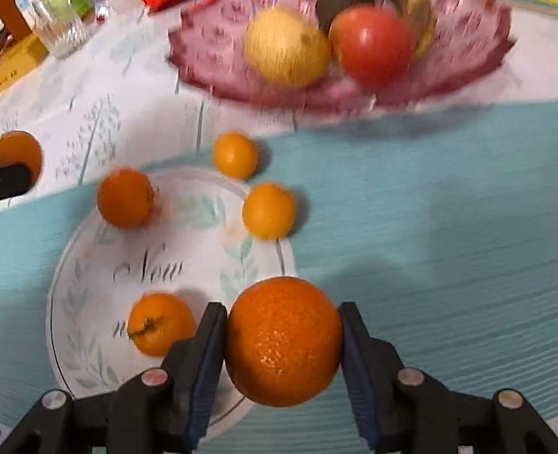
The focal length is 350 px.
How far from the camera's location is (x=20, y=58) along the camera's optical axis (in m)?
0.469

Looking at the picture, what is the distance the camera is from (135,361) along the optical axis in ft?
0.654

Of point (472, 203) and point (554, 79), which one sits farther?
point (554, 79)

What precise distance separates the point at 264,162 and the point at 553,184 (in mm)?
217

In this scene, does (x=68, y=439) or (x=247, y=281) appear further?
(x=247, y=281)

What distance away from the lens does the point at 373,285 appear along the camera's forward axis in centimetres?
19.1

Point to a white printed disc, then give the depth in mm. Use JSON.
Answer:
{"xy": [178, 268], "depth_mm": 224}

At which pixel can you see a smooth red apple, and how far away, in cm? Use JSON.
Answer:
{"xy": [371, 45], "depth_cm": 20.6}

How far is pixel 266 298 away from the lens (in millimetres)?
108

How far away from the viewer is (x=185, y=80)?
203 millimetres

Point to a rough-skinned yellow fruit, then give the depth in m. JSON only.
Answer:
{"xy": [287, 48], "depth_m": 0.220}

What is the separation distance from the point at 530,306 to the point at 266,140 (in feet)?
0.715

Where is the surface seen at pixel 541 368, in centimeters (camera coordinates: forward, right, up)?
(14.2, 15.0, -8.2)

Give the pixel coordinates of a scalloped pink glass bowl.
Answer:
(466, 20)

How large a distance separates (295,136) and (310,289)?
0.167 meters

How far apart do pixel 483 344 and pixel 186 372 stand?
6.31 inches

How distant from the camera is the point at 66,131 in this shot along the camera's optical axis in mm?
341

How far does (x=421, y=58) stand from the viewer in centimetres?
24.5

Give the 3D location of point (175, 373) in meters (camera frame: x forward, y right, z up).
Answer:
(0.082, -0.027, -0.038)

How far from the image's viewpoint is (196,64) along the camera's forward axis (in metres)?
0.233

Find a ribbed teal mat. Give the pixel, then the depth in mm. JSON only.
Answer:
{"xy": [505, 228], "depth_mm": 185}

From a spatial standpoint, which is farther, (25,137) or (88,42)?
(88,42)
